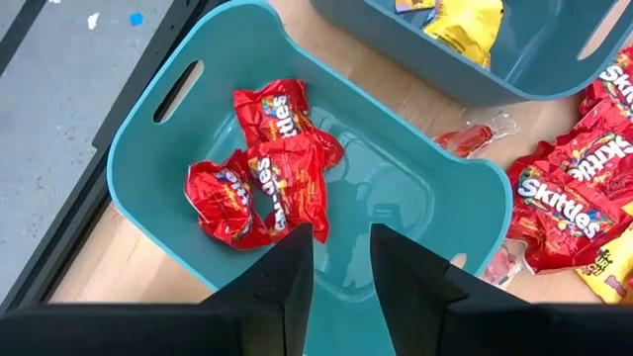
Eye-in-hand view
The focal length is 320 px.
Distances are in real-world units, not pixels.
1. Estimate the distance that separates the spot at <571, 241> and the spot at <469, 205>.
A string stretched from the spot at <571, 241> to the spot at <469, 205> would measure 86 mm.
2. Can you tell how far the spot at <469, 205> is from the camera?
The range from the camera to the spot at <469, 205> is 196 mm.
3. Checking: how far is the spot at <425, 259> from my camera right now?
In camera coordinates, the spot at <425, 259> has a depth of 77 mm.
4. Tell me if the spot at <571, 241> is beyond 480 mm from the camera.
nope
5. Depth of the spot at <199, 208> from the viewer?
Along the camera's viewing axis, the spot at <199, 208> is 201 mm out.
6. Which of the spot at <531, 32> and the spot at <596, 47> is the camera farther from?
From the camera's viewpoint, the farther of the spot at <531, 32> and the spot at <596, 47> is the spot at <531, 32>.
